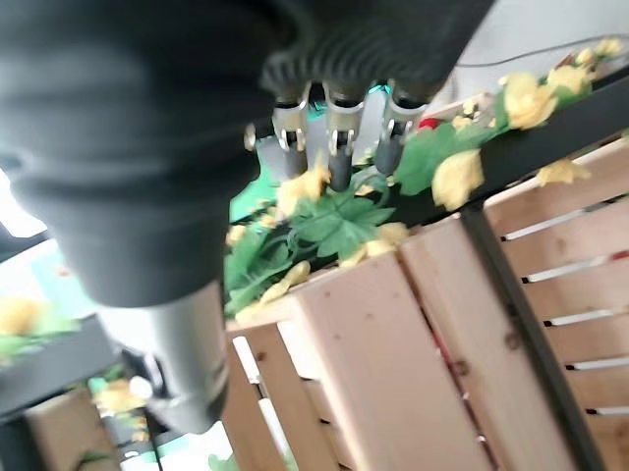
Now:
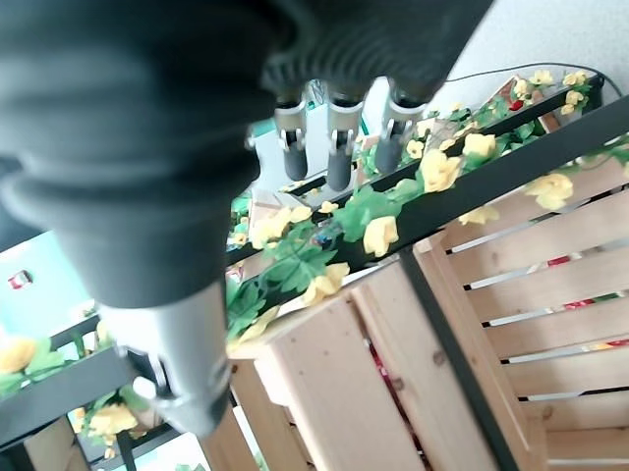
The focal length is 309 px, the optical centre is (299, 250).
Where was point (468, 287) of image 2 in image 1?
[525, 280]
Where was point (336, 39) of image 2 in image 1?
on the gripper
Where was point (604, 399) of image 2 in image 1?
out of view
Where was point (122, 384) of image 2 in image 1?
hidden
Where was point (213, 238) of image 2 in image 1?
on the gripper
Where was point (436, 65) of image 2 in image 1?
on the gripper
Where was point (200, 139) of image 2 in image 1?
on the gripper
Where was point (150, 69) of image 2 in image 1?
on the gripper
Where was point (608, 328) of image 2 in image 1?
out of view
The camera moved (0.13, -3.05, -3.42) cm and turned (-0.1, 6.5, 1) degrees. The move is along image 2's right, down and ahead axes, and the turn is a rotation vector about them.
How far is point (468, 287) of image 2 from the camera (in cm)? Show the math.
In image 1: (525, 280)
Lens distortion: small
Without the rotation = (525, 280) rotated by (0.1, -6.5, -1) degrees = (476, 274)
Shift in y = 274 - 287 = -13 px
Pixels from centre = 274 - 250 = 24 px
Depth = (focal length × move down - pixels from centre × move ahead) / shift = (309 × (-3.05) - 24 × (-3.42)) / (-13) = (-942.45 - (-82.08)) / (-13) = -860.37 / (-13) = 66.2 cm
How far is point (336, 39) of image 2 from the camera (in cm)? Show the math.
In image 1: it moves with the camera, so can't triangulate
Estimated depth ≈ 6.7 cm
